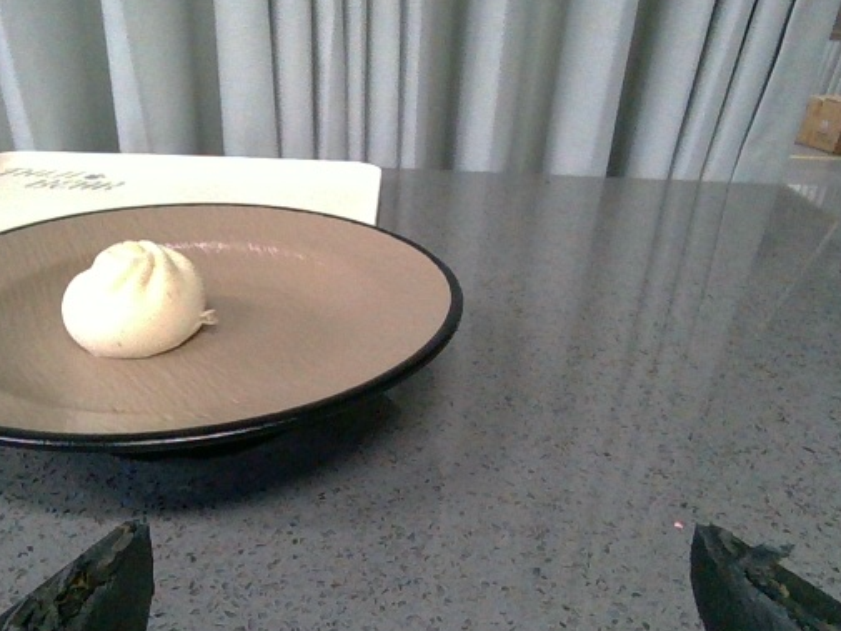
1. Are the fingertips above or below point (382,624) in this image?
In the image, the fingertips are above point (382,624).
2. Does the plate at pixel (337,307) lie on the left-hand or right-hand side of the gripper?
In the photo, the plate at pixel (337,307) is found to the left of the gripper.
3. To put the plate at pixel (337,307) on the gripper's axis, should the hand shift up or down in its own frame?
For pointing at the plate at pixel (337,307), the required vertical shift in the gripper frame is down.
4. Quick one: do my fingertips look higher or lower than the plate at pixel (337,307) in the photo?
The fingertips are lower in the photo.
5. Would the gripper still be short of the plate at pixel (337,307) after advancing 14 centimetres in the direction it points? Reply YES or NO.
YES.
